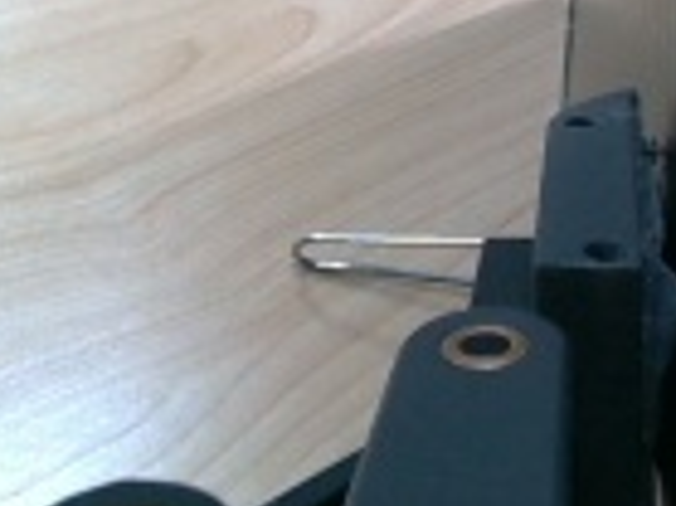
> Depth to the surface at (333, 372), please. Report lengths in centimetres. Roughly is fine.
29 centimetres
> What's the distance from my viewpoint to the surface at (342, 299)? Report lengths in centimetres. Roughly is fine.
31 centimetres
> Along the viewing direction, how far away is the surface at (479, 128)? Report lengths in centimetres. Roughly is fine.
35 centimetres
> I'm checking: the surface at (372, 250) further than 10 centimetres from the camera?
yes
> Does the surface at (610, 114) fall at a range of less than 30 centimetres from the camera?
yes
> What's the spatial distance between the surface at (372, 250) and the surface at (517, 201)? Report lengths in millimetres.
54 millimetres
